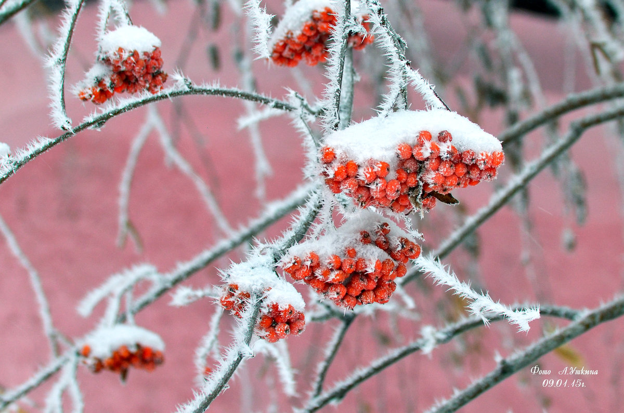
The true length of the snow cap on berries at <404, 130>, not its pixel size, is 9.3 centimeters.
